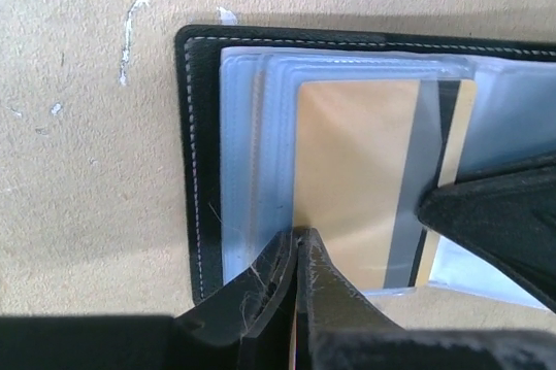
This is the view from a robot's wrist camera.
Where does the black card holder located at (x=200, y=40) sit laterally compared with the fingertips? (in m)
Best guess: 0.026 metres to the left.
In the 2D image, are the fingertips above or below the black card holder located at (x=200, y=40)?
The fingertips appear below the black card holder located at (x=200, y=40) in the 2D image.
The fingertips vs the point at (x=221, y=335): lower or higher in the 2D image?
The fingertips are higher in the 2D image.
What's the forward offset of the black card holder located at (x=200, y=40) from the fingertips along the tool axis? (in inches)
1.0 inches more.
